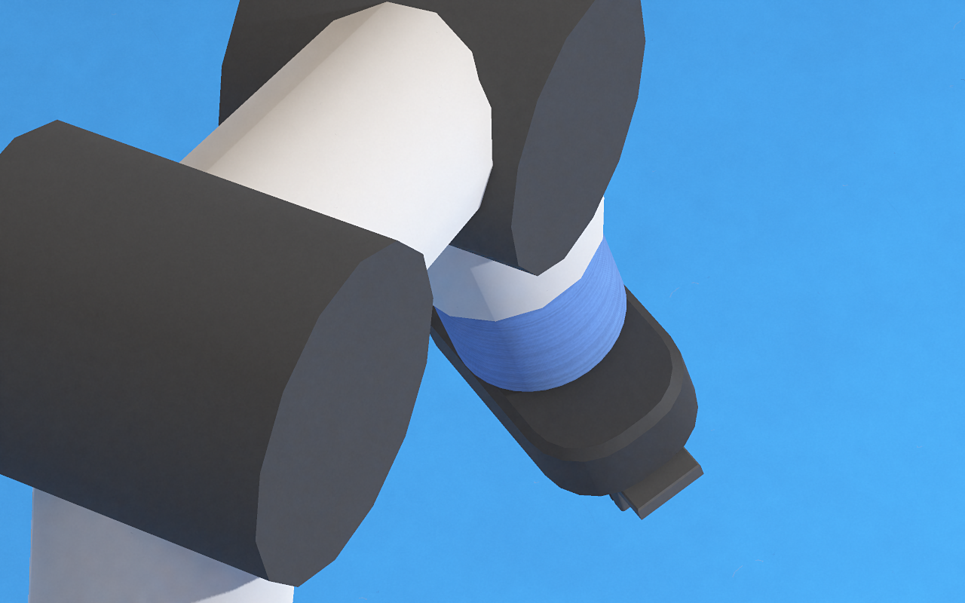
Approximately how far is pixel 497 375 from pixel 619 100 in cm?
10.6

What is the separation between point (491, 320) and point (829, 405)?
0.499 meters

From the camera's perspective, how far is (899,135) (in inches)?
58.92

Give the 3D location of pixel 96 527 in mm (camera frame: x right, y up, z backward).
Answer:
(-80, -47, -708)

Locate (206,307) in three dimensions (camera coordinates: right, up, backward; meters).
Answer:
(-0.055, -0.001, -0.676)

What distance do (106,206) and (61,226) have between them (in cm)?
1.0

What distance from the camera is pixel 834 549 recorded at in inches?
52.24

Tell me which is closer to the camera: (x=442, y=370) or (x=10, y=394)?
(x=10, y=394)

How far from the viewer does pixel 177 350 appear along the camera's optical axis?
2.210 feet

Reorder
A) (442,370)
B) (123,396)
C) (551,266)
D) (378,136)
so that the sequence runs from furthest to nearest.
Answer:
(442,370) → (551,266) → (378,136) → (123,396)

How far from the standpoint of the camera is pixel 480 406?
138.2cm

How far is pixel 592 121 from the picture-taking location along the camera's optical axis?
2.796ft

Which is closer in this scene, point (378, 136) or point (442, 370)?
point (378, 136)

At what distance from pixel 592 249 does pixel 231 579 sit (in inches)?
8.56

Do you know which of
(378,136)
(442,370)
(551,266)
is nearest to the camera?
(378,136)

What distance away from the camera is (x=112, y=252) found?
684mm

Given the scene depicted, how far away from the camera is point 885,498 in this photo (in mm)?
1346

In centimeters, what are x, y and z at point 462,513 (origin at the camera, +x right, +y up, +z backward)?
(-0.8, -8.4, -134.2)

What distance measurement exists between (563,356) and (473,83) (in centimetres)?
13.7

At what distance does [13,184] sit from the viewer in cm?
69.7

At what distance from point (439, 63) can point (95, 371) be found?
0.159m

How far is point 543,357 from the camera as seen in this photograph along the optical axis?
92.8 centimetres
